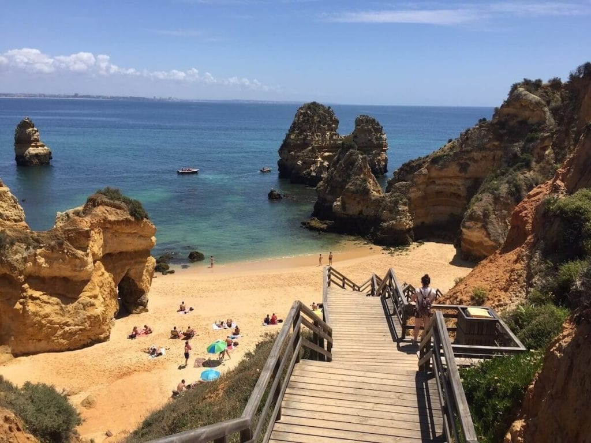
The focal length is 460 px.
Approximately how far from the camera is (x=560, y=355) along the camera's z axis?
5.02 metres

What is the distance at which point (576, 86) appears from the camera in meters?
33.8

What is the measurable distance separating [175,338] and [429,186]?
988 inches

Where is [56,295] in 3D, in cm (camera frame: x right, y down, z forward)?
(-935, 290, 1803)

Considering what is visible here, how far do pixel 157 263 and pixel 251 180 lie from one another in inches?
1450

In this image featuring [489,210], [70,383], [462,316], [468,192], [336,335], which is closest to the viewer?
[462,316]

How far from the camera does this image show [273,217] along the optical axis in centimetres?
4725

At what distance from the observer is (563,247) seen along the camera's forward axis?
985 cm

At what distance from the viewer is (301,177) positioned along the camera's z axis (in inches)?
2542

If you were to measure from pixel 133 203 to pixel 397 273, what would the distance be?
17.3 meters

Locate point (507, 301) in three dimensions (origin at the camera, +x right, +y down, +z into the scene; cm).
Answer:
(466, 176, 1011)

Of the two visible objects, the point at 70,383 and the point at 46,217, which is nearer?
the point at 70,383

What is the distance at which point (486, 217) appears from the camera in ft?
98.7

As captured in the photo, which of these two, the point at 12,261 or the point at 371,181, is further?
the point at 371,181

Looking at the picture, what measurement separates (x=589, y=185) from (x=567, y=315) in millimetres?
5200

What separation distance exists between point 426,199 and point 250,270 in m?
15.9

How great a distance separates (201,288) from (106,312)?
27.4ft

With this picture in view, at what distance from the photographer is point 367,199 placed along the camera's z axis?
39.2 meters

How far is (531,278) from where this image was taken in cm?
1006

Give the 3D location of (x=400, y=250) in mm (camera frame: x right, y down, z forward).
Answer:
(8049, 2240, 35375)

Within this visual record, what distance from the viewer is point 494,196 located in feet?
101

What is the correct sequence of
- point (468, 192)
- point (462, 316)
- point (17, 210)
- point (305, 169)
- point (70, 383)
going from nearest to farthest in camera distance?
1. point (462, 316)
2. point (70, 383)
3. point (17, 210)
4. point (468, 192)
5. point (305, 169)
